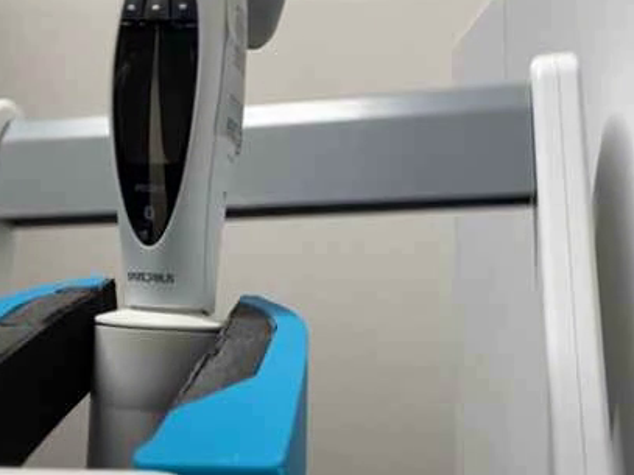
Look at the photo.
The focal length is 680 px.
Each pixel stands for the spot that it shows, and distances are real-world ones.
The vector from pixel (471, 302) to pixel (228, 285) has a length of 569 millimeters.
In this image, the depth of pixel (507, 111) is roughly 279 millimeters.
Pixel (50, 100) has a depth from the camera of 1059 millimeters.
